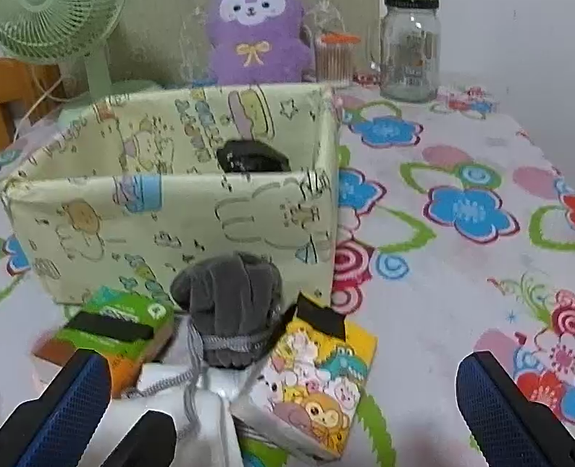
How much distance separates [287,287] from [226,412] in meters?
0.084

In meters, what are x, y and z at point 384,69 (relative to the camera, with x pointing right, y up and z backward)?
(0.127, 0.216, -0.550)

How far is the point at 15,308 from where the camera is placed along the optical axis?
0.284 meters

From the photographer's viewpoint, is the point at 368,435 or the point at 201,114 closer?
the point at 368,435

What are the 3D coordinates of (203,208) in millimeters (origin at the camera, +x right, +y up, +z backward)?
(-42, 13, -219)

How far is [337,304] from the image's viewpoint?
0.897 feet

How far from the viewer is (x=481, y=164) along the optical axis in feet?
1.344

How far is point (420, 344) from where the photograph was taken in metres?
0.243

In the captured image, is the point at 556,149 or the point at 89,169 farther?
the point at 556,149

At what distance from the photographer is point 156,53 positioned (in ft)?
2.220

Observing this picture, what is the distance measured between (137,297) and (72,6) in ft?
1.285

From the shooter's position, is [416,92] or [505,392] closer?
[505,392]

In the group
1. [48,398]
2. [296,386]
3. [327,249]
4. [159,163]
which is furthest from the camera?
[159,163]

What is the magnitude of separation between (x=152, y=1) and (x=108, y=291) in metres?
0.561

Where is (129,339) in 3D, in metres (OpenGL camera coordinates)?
(-0.083, -0.056, -0.220)

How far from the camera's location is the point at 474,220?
0.337 m

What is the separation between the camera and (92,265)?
0.253m

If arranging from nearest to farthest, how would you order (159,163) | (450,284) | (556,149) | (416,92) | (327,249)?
(327,249) < (450,284) < (159,163) < (416,92) < (556,149)

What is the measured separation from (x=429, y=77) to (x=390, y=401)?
1.480 ft

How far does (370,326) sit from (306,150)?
0.155 m

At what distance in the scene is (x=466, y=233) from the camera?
0.322m

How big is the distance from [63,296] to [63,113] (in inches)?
16.93

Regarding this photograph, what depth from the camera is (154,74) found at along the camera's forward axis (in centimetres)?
70.0
